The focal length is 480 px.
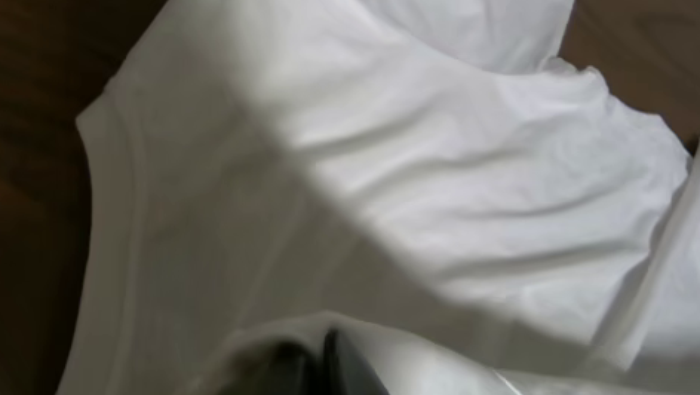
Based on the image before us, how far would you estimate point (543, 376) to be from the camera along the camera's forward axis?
0.304 m

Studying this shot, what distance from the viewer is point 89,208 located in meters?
0.176

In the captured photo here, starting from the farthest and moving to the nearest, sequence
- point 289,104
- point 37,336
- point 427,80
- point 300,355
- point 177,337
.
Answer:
point 427,80
point 289,104
point 177,337
point 37,336
point 300,355

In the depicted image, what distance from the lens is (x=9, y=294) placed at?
160 mm

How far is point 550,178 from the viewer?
1.078ft

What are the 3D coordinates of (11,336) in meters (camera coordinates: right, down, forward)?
(-0.117, 0.048, 0.159)

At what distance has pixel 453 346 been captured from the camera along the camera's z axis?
0.879ft

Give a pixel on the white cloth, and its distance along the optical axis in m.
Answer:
(436, 171), 0.273 m

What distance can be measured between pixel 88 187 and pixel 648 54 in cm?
45.3

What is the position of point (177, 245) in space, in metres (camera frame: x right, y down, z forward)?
(-0.071, 0.020, 0.193)

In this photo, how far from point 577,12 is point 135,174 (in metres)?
0.346

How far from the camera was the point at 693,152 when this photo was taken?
17.75 inches

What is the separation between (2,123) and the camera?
163 mm

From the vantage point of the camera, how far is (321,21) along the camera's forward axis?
24.3 cm

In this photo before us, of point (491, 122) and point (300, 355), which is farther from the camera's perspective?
point (491, 122)

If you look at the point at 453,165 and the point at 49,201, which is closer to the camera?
the point at 49,201

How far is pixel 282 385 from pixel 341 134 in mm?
182
